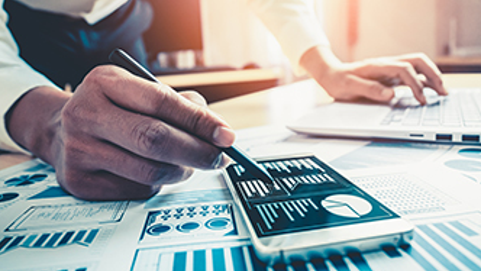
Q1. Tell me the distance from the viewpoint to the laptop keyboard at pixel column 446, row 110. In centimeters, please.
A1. 40 cm

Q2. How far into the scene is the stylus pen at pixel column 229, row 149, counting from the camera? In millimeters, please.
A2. 227 mm

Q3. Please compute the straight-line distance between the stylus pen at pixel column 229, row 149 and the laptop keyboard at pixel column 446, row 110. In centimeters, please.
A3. 26 cm

